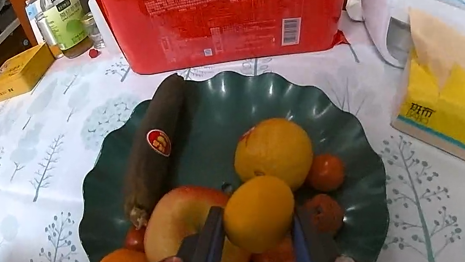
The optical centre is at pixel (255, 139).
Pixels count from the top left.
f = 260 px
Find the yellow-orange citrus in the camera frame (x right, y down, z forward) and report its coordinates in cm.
1.0, 0.4, 16.6
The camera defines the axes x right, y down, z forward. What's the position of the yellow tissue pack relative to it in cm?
17.8, -2.9, 18.0
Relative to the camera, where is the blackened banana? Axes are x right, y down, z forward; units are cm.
-8.2, 0.4, 19.6
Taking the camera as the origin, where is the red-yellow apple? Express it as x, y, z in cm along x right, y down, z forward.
-4.5, 3.8, 12.7
